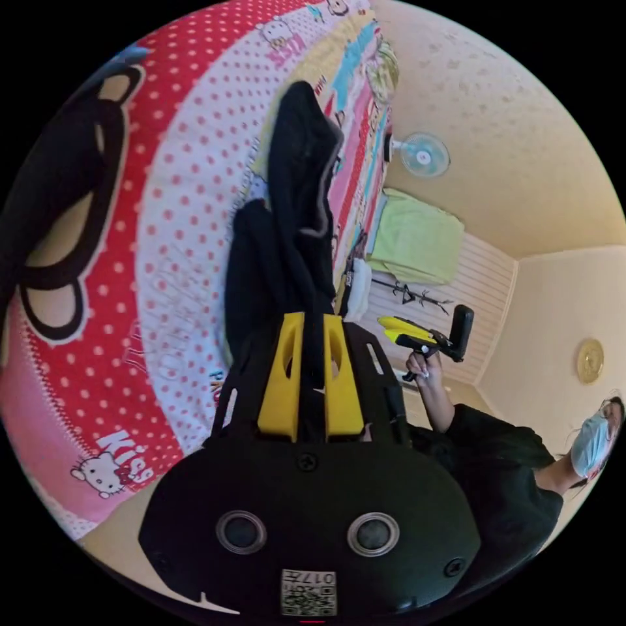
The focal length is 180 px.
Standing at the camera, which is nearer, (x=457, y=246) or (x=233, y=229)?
(x=233, y=229)

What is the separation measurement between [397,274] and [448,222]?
0.80m

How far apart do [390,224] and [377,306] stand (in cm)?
91.1

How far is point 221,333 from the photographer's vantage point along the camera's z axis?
179mm

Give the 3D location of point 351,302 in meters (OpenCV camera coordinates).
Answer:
(0.145, -0.069, 0.770)

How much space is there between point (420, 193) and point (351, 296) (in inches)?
57.85

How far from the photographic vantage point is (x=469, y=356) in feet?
6.16

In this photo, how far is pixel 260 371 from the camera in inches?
3.20

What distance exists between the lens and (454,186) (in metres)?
1.00

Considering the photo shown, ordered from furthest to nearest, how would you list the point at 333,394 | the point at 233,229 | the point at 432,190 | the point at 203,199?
the point at 432,190 > the point at 233,229 > the point at 203,199 > the point at 333,394

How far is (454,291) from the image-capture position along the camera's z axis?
1.75m

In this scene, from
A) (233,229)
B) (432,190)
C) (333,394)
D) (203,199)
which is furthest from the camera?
(432,190)

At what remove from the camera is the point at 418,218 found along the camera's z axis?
1475mm

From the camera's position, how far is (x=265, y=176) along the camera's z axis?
0.15 meters

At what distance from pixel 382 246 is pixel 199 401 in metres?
1.80

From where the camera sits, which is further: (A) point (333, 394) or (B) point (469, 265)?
(B) point (469, 265)

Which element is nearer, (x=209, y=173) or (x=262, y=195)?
(x=209, y=173)

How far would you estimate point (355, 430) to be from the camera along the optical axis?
0.06m

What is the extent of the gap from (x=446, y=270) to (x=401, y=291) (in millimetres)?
543

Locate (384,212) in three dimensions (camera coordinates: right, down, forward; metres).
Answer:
(0.639, -1.021, 1.525)

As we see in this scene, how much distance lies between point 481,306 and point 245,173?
2.57m

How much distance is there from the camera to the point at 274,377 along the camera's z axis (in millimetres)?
80

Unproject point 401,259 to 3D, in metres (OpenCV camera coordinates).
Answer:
(0.806, -0.576, 1.615)
